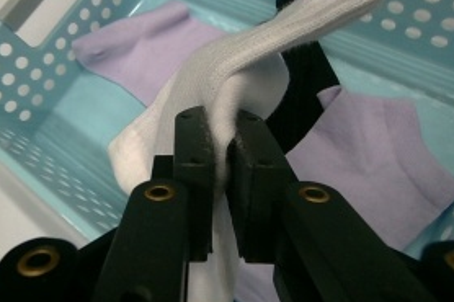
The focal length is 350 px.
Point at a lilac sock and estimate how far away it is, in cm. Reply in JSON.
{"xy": [136, 51], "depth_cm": 28.7}
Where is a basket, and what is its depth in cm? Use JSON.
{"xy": [438, 49], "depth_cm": 21.4}
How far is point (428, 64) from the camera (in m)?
0.224
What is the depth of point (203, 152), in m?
0.080
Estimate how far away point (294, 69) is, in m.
0.217
